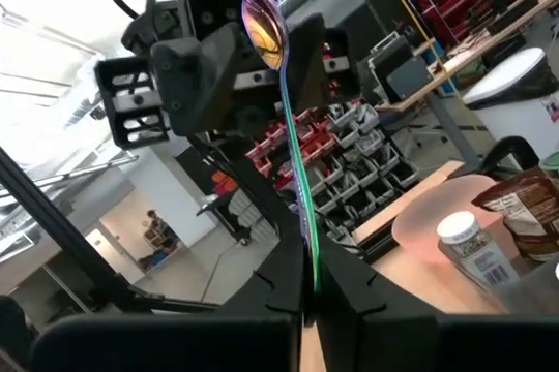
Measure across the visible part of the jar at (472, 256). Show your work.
Actual size ≈ 4.9 cm
Edge pixels: (458, 267), (493, 240)
Size in pixels = √((493 - 458)² + (267 - 240)²) = 44 px
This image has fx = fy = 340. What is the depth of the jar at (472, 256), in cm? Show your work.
Distance from the camera = focal length · actual size / size in pixels = 340 · 4.9 / 44 = 37.9 cm
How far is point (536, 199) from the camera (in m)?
0.37
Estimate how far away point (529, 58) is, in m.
1.77
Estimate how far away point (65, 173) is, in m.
4.56
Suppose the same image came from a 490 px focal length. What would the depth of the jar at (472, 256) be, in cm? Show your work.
Distance from the camera = focal length · actual size / size in pixels = 490 · 4.9 / 44 = 54.6 cm
